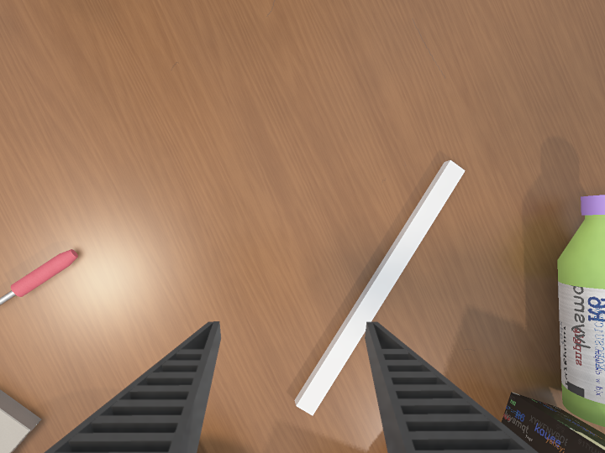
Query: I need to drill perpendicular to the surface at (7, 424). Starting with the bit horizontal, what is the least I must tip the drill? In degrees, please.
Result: about 90°
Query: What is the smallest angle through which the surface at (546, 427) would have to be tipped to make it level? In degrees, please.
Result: about 90°
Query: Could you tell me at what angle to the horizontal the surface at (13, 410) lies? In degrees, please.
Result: about 90°
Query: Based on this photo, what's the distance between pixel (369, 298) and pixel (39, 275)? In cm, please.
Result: about 20.8 cm
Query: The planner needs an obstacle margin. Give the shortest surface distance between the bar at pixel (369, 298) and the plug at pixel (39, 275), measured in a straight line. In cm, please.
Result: about 16.9 cm
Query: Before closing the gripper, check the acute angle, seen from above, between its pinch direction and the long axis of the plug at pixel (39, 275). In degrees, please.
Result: about 35°
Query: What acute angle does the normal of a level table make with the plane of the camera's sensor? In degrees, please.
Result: about 81°
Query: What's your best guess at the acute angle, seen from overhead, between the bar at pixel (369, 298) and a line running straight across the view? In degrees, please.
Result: about 57°
